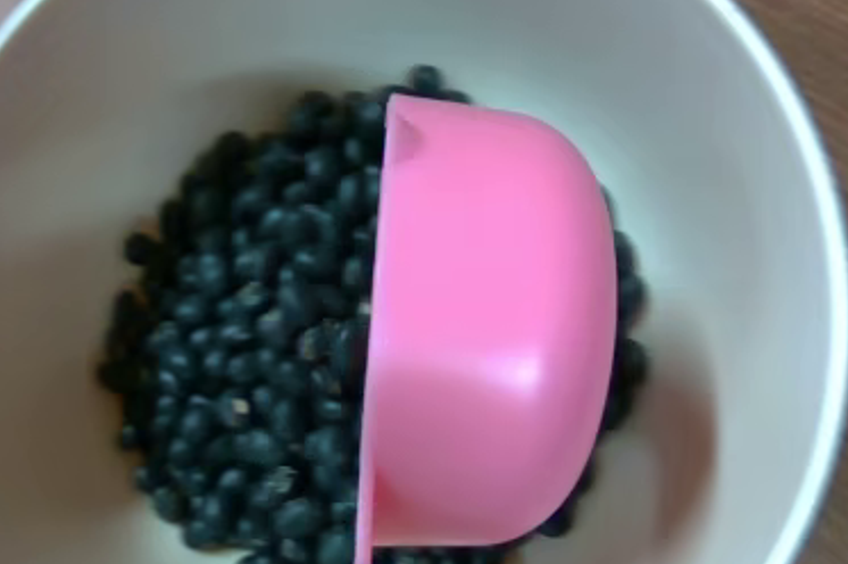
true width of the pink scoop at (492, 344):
3.2 centimetres
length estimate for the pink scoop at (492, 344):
6.1 centimetres
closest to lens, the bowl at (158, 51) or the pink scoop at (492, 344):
the pink scoop
